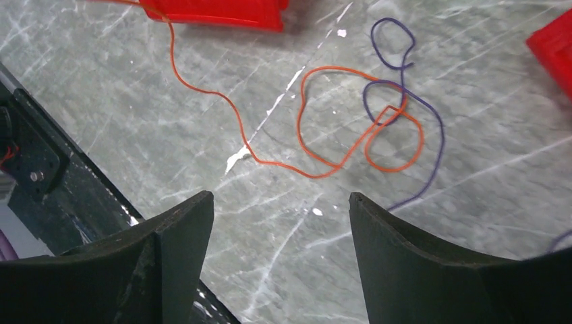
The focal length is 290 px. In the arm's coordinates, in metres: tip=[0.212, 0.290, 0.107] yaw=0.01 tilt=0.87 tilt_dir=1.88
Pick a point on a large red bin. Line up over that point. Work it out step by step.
Large red bin: pixel (255, 13)
Where the gripper would land: (323, 178)
Error right in the picture: about -0.039 m
Error up in the picture: about 0.119 m
Picture right, in the arm's axes = (cos(yaw), sin(yaw)) = (cos(0.01), sin(0.01)) = (1.000, 0.010)
Picture up, in the arm's axes = (-sin(yaw), cos(yaw)) = (-0.010, 1.000)
Move = error right * picture right + error up * picture up = -0.039 * (1.000, 0.010) + 0.119 * (-0.010, 1.000) = (-0.040, 0.119) m
New position = tip + move = (0.212, 0.290) + (-0.040, 0.119) = (0.172, 0.409) m
Distance to move = sqrt((-0.040)^2 + 0.119^2) = 0.126 m
Lined up already (within 0.02 m)? 0.126 >= 0.02, so no
